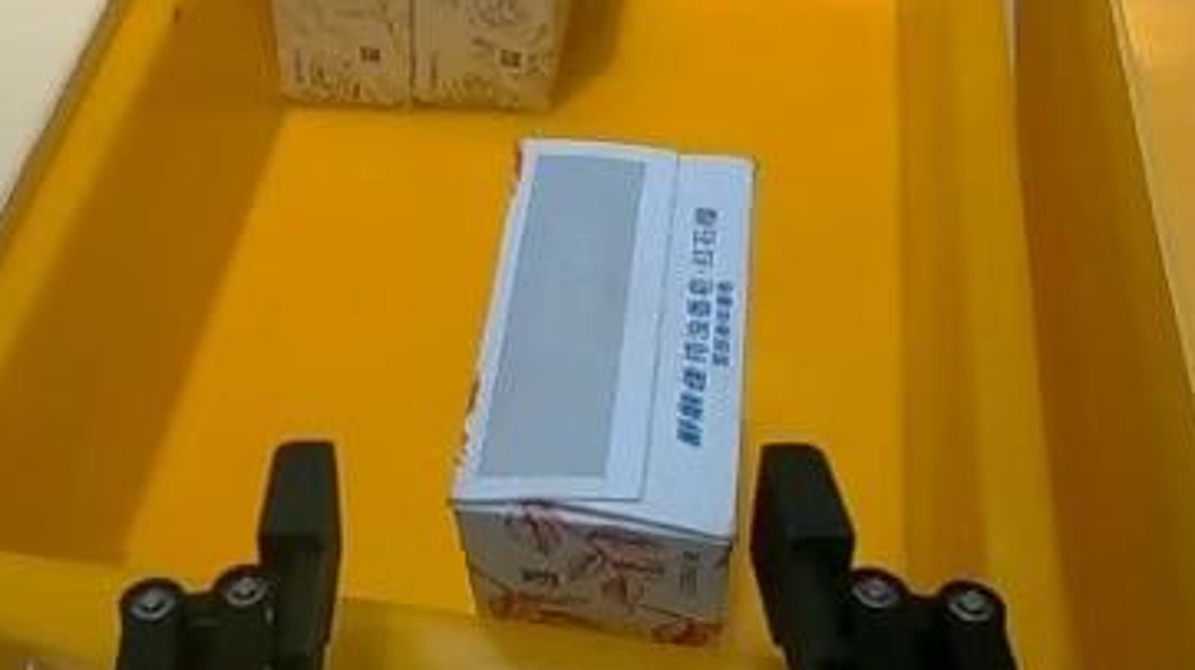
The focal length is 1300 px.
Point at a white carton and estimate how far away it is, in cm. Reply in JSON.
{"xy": [592, 490], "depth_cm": 15.7}
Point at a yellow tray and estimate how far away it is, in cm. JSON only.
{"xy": [226, 268], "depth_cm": 31.3}
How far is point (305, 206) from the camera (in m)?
0.325
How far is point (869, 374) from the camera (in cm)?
27.8
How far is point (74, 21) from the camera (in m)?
0.387
